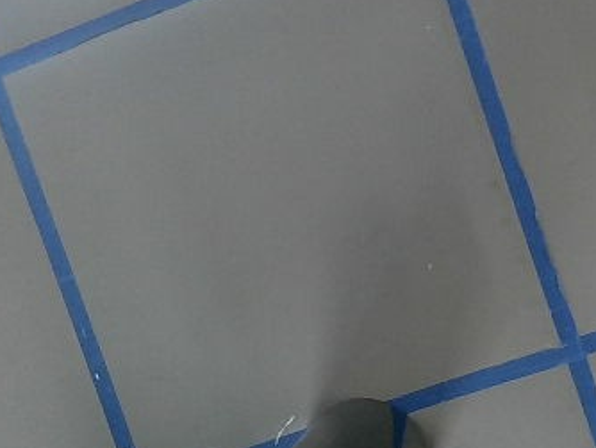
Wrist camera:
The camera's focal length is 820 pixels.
Q: Report the depth value at the spot at pixel (118, 13). Report lengths in inches.
A: 17.8 in
Q: For this image, is the spot at pixel (509, 27) less than 7.2 in away from the camera? Return a boolean.
A: False
Q: How far into the scene is the spot at pixel (459, 345), counting from the camera (inches)?
A: 16.4 in
Q: Report the depth value at the spot at pixel (584, 423). Report lengths in inches.
A: 15.9 in
Q: what is distance between the spot at pixel (118, 13) and the spot at pixel (93, 341)
Report lengths in inches.
A: 6.9 in
Q: what is distance of the spot at pixel (93, 341) to the camera
Report lengths in inches.
A: 17.7 in
